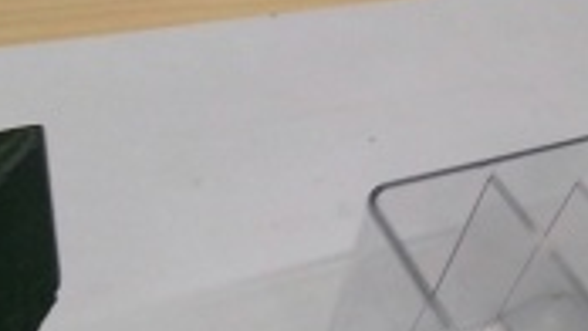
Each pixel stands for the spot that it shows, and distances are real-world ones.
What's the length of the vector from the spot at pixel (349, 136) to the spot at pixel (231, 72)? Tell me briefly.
approx 7 cm
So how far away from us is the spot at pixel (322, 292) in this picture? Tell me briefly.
That's 29 cm.
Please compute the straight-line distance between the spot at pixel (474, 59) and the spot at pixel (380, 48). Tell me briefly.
Around 6 cm, point to point.
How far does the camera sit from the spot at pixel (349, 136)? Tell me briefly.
Estimated at 36 cm.
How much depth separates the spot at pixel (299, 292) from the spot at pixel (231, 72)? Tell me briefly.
The spot at pixel (231, 72) sits 9 cm further back.
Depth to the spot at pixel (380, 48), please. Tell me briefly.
Its depth is about 41 cm.
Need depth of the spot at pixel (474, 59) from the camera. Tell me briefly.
It's 41 cm away.
